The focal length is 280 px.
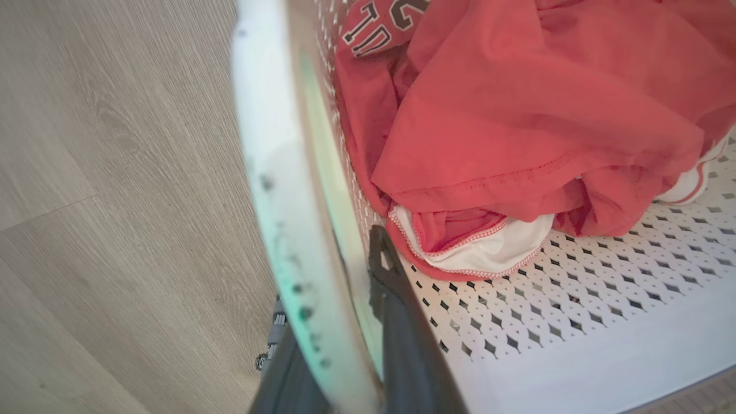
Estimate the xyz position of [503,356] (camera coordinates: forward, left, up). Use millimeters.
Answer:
(134, -66, -77)

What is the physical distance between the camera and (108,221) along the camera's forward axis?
36.3 centimetres

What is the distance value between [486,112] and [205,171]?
1.157 feet

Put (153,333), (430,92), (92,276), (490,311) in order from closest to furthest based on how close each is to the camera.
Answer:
(430,92)
(490,311)
(92,276)
(153,333)

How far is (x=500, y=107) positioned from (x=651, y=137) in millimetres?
74

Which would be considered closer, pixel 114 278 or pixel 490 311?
pixel 490 311

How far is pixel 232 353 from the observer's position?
47.3 cm

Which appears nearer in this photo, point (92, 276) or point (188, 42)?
point (188, 42)

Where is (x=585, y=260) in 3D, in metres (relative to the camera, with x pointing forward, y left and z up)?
(0.170, -0.136, -0.039)

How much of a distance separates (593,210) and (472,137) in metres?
0.099

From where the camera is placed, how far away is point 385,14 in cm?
12.3

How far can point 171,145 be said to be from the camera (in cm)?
34.2

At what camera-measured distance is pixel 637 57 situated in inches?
4.82

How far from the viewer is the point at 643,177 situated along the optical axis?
5.81 inches

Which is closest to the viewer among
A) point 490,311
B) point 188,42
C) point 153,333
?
point 490,311

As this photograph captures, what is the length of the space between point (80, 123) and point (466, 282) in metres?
0.449

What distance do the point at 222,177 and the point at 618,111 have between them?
1.268ft

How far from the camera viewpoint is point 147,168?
1.139ft

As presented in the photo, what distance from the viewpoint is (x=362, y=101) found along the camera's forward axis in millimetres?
135

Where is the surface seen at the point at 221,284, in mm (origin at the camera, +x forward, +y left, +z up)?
(421, 219, -133)

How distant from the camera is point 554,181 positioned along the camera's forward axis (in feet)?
0.439

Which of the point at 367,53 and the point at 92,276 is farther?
the point at 92,276

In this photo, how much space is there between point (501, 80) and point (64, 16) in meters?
0.450
